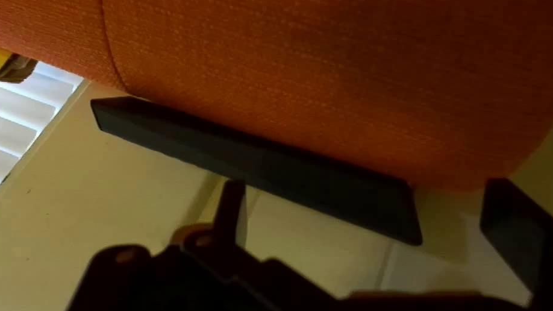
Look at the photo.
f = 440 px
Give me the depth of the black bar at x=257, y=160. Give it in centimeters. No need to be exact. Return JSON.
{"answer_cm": 22}
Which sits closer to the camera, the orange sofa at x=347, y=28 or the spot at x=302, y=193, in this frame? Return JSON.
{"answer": "orange sofa at x=347, y=28"}
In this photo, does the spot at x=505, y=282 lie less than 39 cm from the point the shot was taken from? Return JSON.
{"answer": true}
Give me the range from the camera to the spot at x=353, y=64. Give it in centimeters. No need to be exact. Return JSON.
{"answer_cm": 18}
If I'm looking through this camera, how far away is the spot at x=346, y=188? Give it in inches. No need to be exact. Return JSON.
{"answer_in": 9}
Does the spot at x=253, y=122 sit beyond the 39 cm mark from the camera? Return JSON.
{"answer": false}
